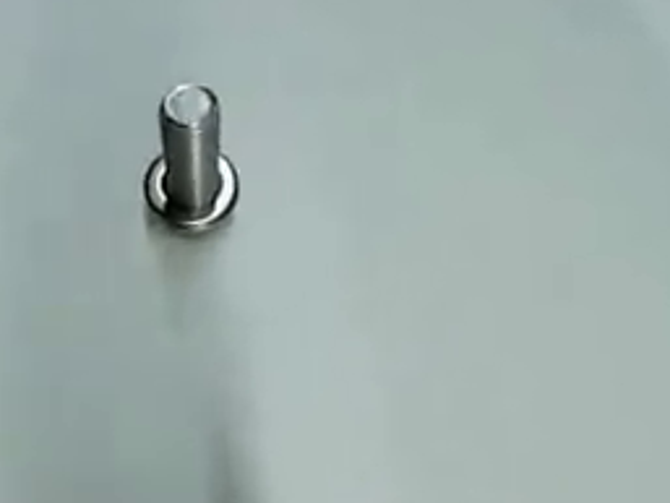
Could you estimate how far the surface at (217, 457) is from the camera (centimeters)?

18.4 cm, roughly.

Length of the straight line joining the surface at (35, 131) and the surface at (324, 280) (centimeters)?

Around 14.9 cm.

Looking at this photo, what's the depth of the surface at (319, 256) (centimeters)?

That's 22.6 cm.

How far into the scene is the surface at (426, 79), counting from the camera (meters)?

The surface at (426, 79) sits about 0.284 m away.

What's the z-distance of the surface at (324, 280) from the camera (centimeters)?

Around 22.2 cm.

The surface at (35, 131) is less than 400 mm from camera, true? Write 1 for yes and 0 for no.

1

